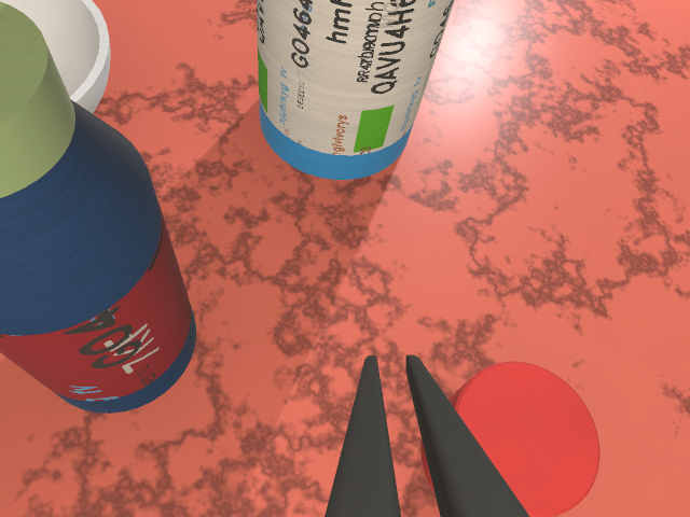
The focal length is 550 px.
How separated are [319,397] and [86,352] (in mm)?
75

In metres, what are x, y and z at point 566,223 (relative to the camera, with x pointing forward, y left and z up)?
(0.216, -0.086, 0.014)

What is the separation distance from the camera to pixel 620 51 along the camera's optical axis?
26.9 centimetres

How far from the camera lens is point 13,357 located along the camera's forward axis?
12.0cm

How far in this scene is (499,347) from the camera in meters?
0.188

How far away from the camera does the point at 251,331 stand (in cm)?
18.0

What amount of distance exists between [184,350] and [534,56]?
0.207m

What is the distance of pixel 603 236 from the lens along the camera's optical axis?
0.215m

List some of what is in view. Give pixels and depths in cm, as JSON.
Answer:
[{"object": "bottle", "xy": [81, 243], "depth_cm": 9.6}, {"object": "cylinder", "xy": [530, 434], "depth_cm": 14.0}]

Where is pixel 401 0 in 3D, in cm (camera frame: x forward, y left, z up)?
(14.6, -1.5, 6.8)

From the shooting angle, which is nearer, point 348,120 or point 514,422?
point 514,422

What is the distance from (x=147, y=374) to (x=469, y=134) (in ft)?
0.519

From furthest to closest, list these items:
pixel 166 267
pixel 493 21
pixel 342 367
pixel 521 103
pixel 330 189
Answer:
pixel 493 21 → pixel 521 103 → pixel 330 189 → pixel 342 367 → pixel 166 267

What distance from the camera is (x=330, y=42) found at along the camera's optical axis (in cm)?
15.7

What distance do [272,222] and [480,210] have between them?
0.080m

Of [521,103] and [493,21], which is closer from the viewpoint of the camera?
[521,103]

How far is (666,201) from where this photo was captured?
0.228 metres

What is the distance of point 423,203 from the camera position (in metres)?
0.213
